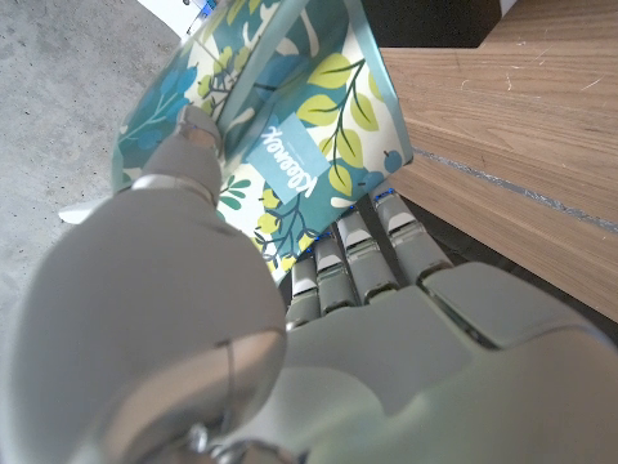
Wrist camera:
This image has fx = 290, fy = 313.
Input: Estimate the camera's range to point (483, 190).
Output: 47 centimeters
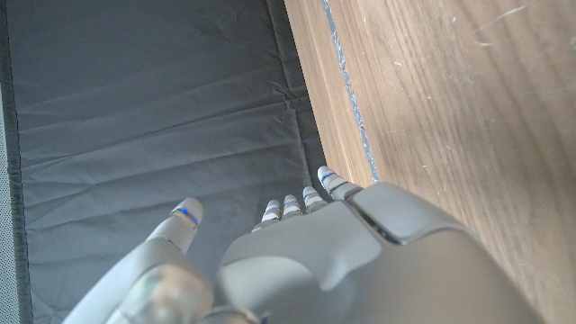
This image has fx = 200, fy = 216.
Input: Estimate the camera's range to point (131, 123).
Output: 55 centimeters
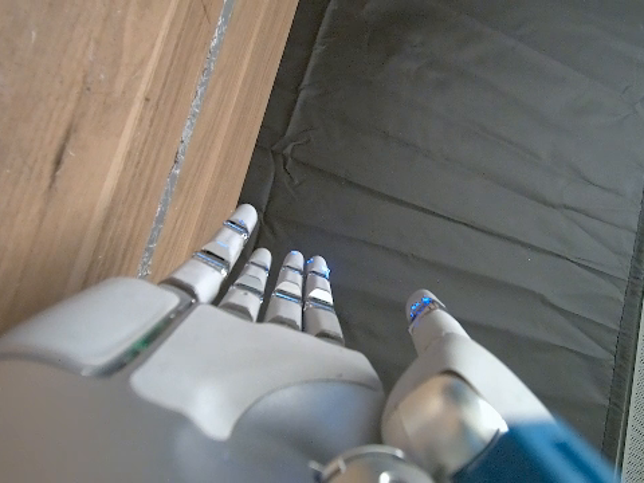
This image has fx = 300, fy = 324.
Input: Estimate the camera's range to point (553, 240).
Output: 60 centimeters
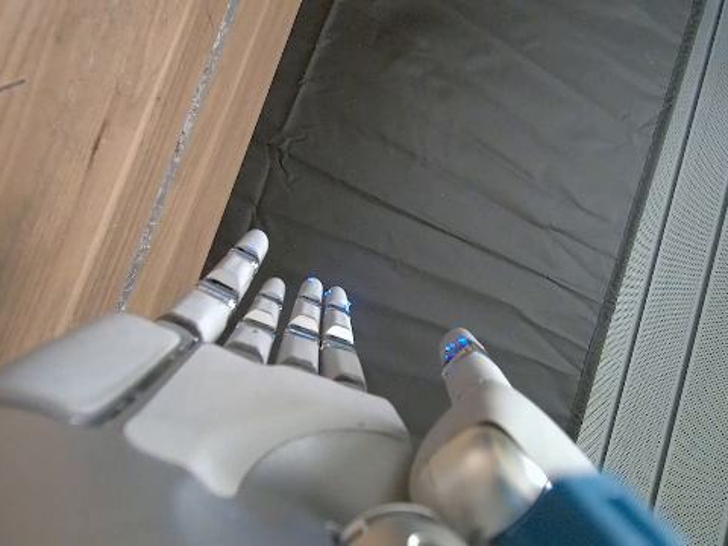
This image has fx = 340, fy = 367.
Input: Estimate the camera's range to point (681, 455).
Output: 116 centimeters
